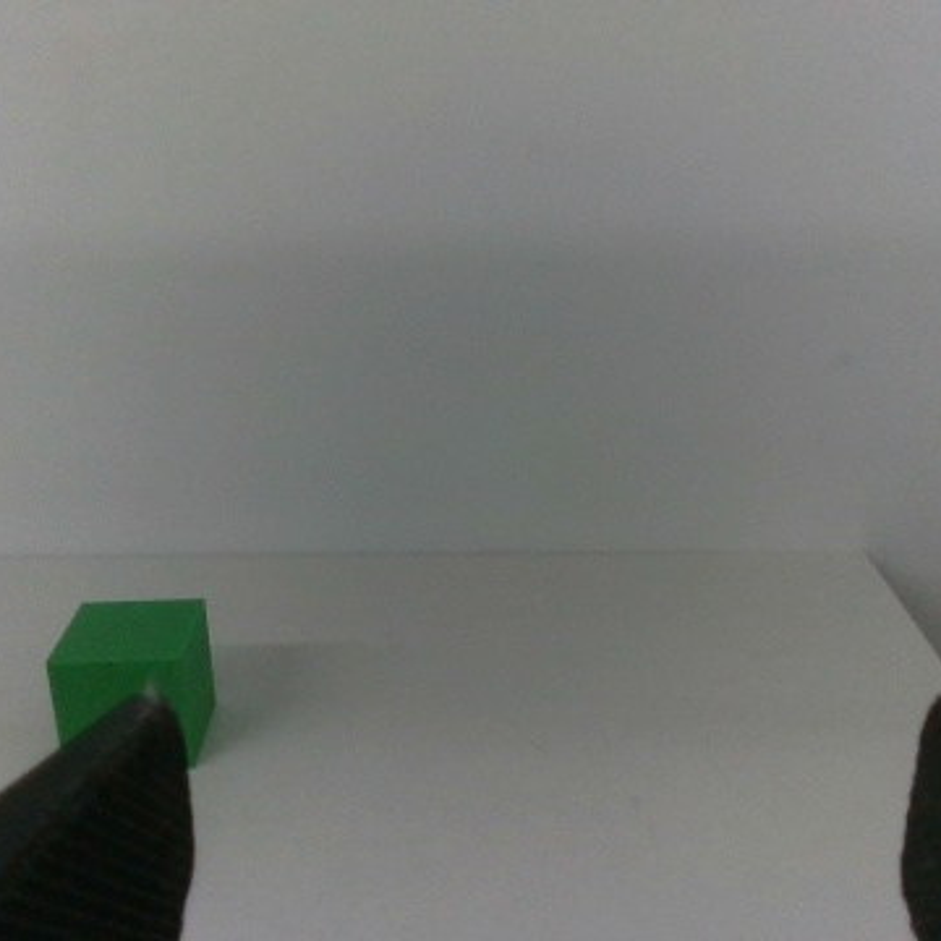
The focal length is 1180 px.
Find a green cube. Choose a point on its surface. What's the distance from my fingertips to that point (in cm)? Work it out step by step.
Where the fingertips would meet: at (544, 795), depth ≈ 11.9 cm
Green cube: at (132, 675), depth ≈ 45.2 cm
Forward = object depth − fingertip depth = 45.2 − 11.9 = 33.3 cm
Right of the fingertips ≈ -13.7 cm
Down from the fingertips ≈ 4.4 cm
Distance = √(forward² + right² + down²) = √(33.3² + (-13.7)² + 4.4²) = 36.3 cm
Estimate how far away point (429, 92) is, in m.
0.577
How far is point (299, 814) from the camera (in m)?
0.450
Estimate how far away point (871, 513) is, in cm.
65.6
